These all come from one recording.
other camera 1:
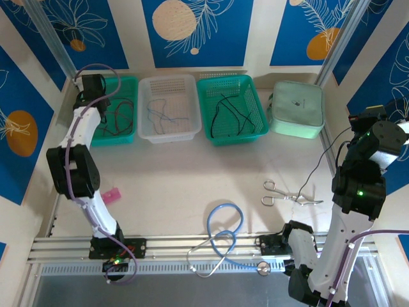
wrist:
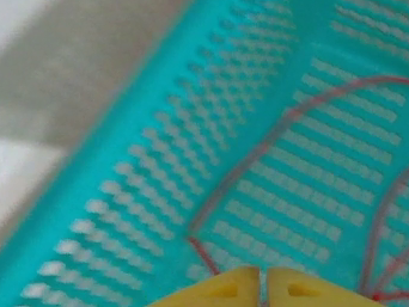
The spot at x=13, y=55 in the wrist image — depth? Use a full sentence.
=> The spot at x=13, y=55 in the wrist image sits 269 mm from the camera.
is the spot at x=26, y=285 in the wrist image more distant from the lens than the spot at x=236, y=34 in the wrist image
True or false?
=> False
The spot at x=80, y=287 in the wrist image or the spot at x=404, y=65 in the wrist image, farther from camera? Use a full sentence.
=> As for the spot at x=80, y=287 in the wrist image and the spot at x=404, y=65 in the wrist image, the farther away is the spot at x=404, y=65 in the wrist image.
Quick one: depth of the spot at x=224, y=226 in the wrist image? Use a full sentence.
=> Looking through the camera, the spot at x=224, y=226 in the wrist image is about 297 mm away.
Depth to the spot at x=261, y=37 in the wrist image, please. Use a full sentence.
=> In camera coordinates, the spot at x=261, y=37 in the wrist image has a depth of 286 mm.
